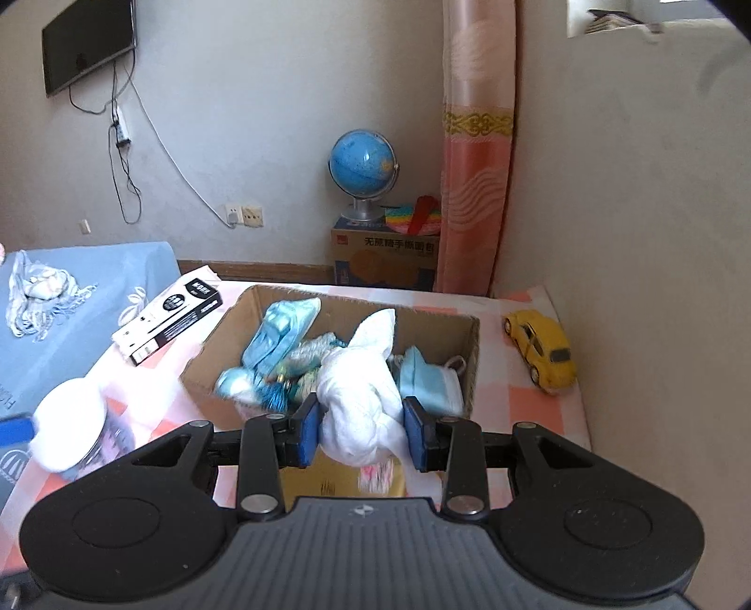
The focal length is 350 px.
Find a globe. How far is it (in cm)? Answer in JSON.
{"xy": [364, 166], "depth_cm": 92.9}
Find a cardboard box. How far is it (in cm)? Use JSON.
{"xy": [371, 255], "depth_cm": 105.4}
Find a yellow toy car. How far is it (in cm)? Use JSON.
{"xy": [540, 339], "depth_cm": 31.9}
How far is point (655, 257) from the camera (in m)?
0.195
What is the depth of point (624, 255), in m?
0.244
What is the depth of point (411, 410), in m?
0.117
